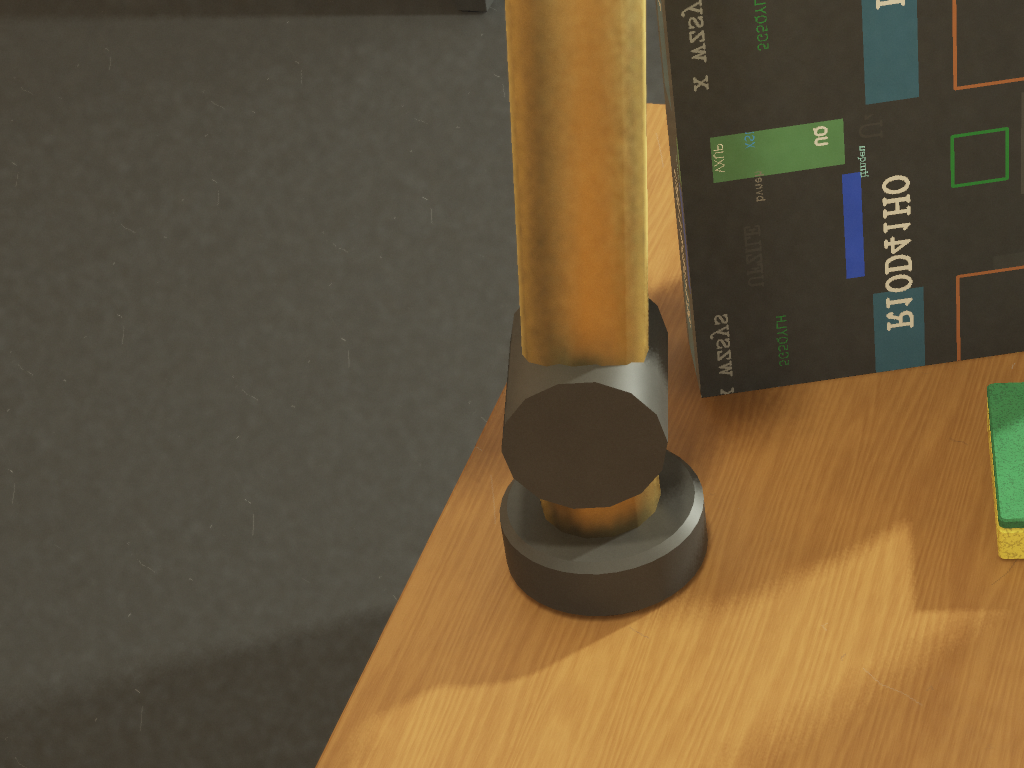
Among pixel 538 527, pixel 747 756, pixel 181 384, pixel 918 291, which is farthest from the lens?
pixel 181 384

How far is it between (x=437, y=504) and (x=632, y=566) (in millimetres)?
1109

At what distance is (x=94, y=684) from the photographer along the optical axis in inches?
84.73

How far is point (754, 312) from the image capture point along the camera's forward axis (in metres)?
1.291

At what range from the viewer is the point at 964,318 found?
1.304m

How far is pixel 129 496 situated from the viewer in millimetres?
2345

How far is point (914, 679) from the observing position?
1146mm

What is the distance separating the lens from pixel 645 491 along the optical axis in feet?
3.908

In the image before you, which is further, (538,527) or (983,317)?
(983,317)

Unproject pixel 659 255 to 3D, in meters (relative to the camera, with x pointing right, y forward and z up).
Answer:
(0.084, 1.428, 0.073)

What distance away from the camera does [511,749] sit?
1.142m

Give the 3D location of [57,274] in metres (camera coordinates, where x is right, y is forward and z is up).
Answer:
(-0.477, 2.647, 0.115)

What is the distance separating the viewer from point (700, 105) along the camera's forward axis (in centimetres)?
121.2

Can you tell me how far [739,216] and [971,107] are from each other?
12.5cm

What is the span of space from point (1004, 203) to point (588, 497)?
274 mm

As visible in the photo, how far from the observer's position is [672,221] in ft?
4.767

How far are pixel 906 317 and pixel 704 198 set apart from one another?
0.442 ft

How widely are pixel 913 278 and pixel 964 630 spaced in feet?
0.676

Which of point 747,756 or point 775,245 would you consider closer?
point 747,756

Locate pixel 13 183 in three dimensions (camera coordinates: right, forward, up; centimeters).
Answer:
(-55.4, 279.8, 22.3)

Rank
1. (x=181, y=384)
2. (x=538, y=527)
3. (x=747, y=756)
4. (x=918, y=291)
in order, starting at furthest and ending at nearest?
1. (x=181, y=384)
2. (x=918, y=291)
3. (x=538, y=527)
4. (x=747, y=756)

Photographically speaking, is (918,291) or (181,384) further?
(181,384)

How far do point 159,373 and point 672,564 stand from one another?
1.367m
